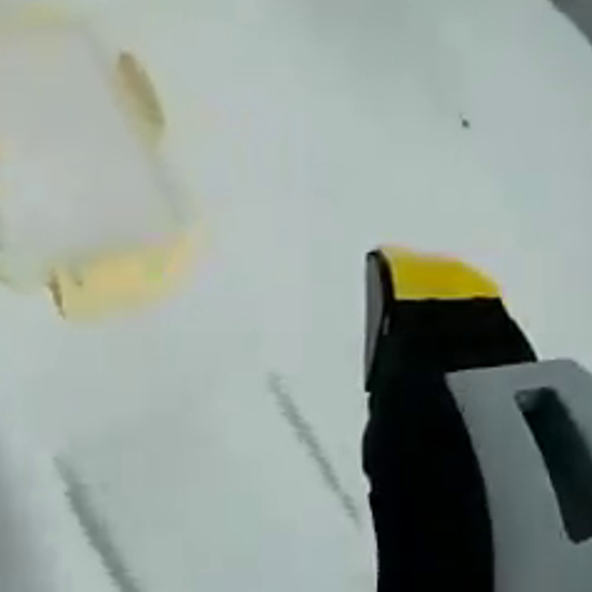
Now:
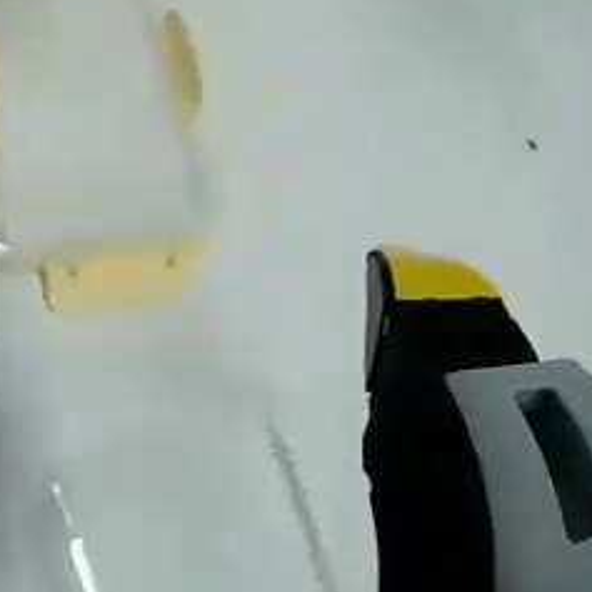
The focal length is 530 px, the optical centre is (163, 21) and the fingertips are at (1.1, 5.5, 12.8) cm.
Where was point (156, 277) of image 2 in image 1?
[152, 281]
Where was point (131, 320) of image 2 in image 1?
[135, 318]
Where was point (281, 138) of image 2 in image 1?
[239, 150]
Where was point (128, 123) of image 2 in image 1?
[103, 151]
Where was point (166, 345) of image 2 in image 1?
[167, 341]
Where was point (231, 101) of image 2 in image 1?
[191, 123]
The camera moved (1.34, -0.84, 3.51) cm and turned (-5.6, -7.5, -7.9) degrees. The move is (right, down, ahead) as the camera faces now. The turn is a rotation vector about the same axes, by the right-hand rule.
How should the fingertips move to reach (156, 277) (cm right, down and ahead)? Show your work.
Match in image 1: (152, 281)
Lens distortion: significant, but it mostly cancels in the depth
Corrected for the turn = (152, 281) rotated by (5.6, 7.5, 7.9) degrees = (190, 221)
Disparity in y = 221 - 277 = -56 px
Pixels from centre = 221 - 21 = 200 px
Depth = (focal length * move down - pixels from centre * move ahead) / disparity = (530 * (-0.84) - 200 * 3.51) / (-56) = (-445.2 - 702) / (-56) = -1147.2 / (-56) = 20.5 cm
Right of the camera ~ -0.3 cm
Down from the camera ~ 10.8 cm
From the fingertips = (right, down, depth) - fingertips = (-0.3, 10.8, 20.5) - (1.1, 5.5, 12.8) = (-1.4, 5.3, 7.7) cm
Between the fingers? no
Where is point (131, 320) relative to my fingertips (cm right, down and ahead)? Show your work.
Match in image 1: (135, 318)
Lens distortion: significant, but it mostly cancels in the depth
Corrected for the turn = (135, 318) rotated by (5.6, 7.5, 7.9) degrees = (169, 251)
Disparity in y = 251 - 320 = -69 px
Pixels from centre = 251 - 21 = 230 px
Depth = (focal length * move down - pixels from centre * move ahead) / disparity = (530 * (-0.84) - 230 * 3.51) / (-69) = (-445.2 - 807.3) / (-69) = -1252.5 / (-69) = 18.2 cm
Right of the camera ~ -1.2 cm
Down from the camera ~ 11.7 cm
From the fingertips = (right, down, depth) - fingertips = (-1.2, 11.7, 18.2) - (1.1, 5.5, 12.8) = (-2.3, 6.2, 5.4) cm
Between the fingers? no
